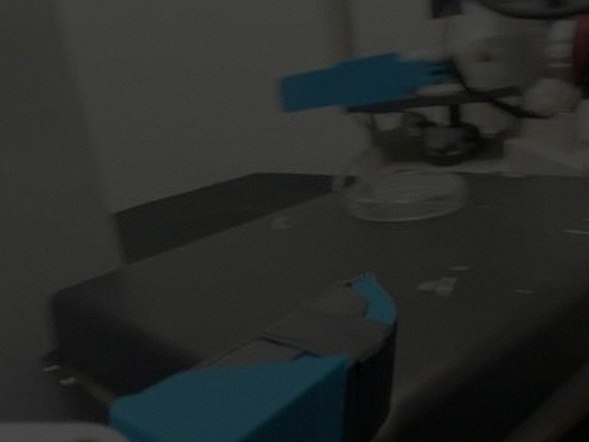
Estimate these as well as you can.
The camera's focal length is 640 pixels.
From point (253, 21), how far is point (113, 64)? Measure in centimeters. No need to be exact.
25 centimetres

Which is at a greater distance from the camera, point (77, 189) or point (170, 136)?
point (170, 136)

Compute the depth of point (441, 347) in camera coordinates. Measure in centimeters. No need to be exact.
22 centimetres

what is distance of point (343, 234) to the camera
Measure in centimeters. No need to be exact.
37 centimetres

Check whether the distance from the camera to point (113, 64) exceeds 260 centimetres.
no

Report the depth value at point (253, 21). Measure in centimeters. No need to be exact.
113 centimetres

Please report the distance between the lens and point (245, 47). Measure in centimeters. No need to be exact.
116 centimetres

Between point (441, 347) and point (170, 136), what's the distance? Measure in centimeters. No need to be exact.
104 centimetres

